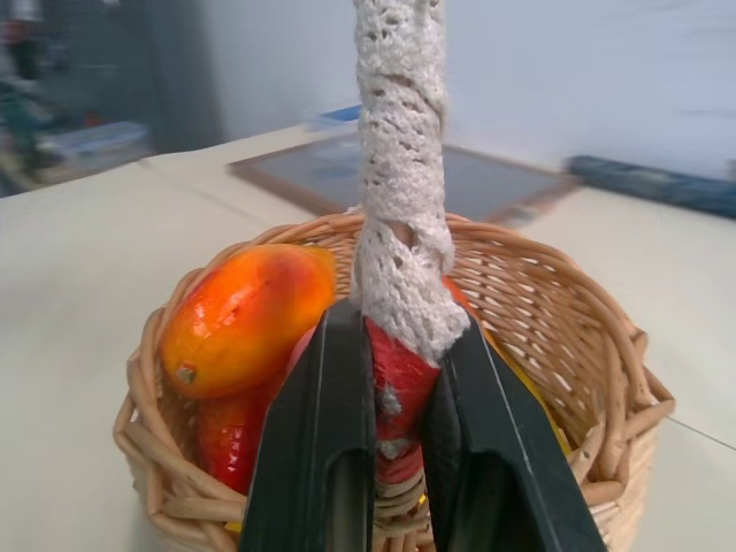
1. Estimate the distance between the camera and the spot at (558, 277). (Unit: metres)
0.213 m
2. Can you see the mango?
yep
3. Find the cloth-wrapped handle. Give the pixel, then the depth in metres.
(400, 173), 0.072 m
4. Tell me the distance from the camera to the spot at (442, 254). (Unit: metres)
0.072 m
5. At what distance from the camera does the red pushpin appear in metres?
not in the image
